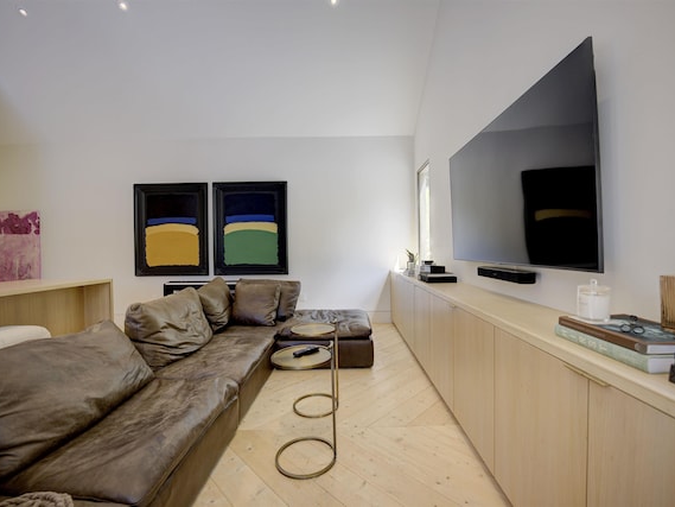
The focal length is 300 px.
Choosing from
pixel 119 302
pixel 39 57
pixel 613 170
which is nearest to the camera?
pixel 613 170

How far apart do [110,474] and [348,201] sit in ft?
12.8

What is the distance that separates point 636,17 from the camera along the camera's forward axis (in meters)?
1.00

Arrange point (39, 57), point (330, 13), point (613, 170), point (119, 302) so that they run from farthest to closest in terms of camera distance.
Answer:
point (119, 302) > point (39, 57) > point (330, 13) > point (613, 170)

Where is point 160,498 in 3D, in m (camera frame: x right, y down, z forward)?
(-0.60, 0.83, 1.04)

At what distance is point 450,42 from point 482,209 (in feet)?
6.07

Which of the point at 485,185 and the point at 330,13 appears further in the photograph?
the point at 330,13

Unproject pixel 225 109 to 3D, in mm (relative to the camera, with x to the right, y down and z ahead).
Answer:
(-1504, -1951, 4099)

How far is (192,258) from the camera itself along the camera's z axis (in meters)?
4.52

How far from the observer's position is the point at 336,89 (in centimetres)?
377

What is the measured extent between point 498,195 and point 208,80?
3704mm

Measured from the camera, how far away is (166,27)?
10.7 feet

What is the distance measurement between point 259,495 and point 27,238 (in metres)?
5.57

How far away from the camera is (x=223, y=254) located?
14.7 ft

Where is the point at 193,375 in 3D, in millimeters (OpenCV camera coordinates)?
(-834, 715, 1771)

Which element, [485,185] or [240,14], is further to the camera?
[240,14]

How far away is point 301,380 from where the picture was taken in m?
2.58

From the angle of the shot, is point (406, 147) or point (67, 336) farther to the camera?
point (406, 147)

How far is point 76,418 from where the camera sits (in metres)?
1.19

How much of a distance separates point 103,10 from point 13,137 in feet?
9.21

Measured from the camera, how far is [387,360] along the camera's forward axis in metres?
2.96

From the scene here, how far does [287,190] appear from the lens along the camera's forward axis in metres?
4.48

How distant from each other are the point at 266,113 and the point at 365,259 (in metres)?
2.48
